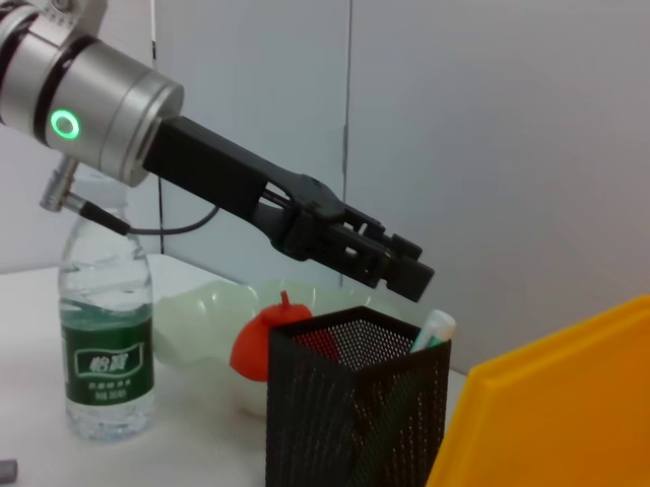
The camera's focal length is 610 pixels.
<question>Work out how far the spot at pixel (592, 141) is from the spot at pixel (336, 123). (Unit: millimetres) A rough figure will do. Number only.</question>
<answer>265</answer>
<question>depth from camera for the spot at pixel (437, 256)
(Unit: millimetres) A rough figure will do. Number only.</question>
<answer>556</answer>
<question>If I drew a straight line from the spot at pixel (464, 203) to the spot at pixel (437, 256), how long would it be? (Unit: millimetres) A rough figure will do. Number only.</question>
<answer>58</answer>
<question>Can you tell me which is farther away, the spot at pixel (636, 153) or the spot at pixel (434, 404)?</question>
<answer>spot at pixel (636, 153)</answer>
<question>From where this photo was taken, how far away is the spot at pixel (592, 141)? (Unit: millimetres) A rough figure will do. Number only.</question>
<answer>440</answer>
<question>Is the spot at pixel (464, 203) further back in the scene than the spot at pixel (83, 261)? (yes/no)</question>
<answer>yes</answer>
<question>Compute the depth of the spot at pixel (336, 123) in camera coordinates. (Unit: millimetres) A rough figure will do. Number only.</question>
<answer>629</answer>
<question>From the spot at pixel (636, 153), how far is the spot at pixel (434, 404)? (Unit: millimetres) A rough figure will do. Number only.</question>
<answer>231</answer>
